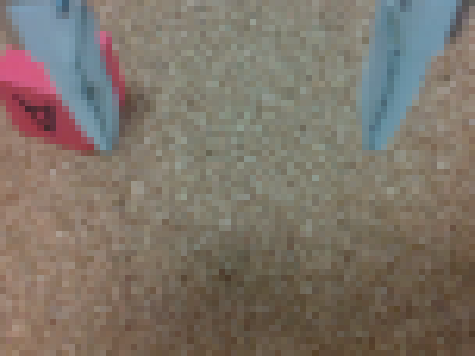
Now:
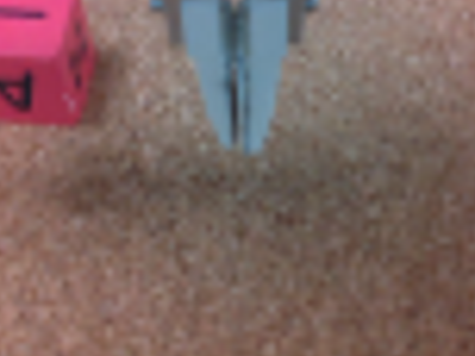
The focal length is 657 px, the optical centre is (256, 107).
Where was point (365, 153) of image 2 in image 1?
[320, 232]
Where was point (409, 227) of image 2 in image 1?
[332, 311]
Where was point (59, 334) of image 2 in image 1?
[12, 322]
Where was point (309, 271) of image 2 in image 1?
[228, 326]
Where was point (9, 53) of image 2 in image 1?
[35, 86]
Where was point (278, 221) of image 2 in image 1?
[218, 275]
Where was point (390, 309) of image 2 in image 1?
out of view
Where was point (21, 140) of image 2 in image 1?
[44, 155]
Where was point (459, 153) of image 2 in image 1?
[409, 253]
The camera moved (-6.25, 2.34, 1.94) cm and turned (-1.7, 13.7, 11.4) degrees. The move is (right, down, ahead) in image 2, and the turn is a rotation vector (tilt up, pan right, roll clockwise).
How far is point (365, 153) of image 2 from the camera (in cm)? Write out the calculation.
In image 1: (320, 232)
Lens distortion: small
Without the rotation = (320, 232) rotated by (1.7, -13.7, -11.4) degrees = (185, 213)
Disparity in x = 185 − 365 = -180 px
Pixels from centre = 185 − 256 = -71 px
Depth = (focal length × move right − pixels from centre × move ahead) ÷ disparity = (657 × (-6.25) − (-71) × 1.94) ÷ (-180) = (-4106.25 − (-137.74)) ÷ (-180) = -3968.51 ÷ (-180) = 22.0 cm
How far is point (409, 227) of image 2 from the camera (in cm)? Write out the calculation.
In image 1: (332, 311)
Lens distortion: small
Without the rotation = (332, 311) rotated by (1.7, -13.7, -11.4) degrees = (212, 286)
Disparity in x = 212 − 409 = -197 px
Pixels from centre = 212 − 256 = -44 px
Depth = (focal length × move right − pixels from centre × move ahead) ÷ disparity = (657 × (-6.25) − (-44) × 1.94) ÷ (-197) = (-4106.25 − (-85.36)) ÷ (-197) = -4020.89 ÷ (-197) = 20.4 cm
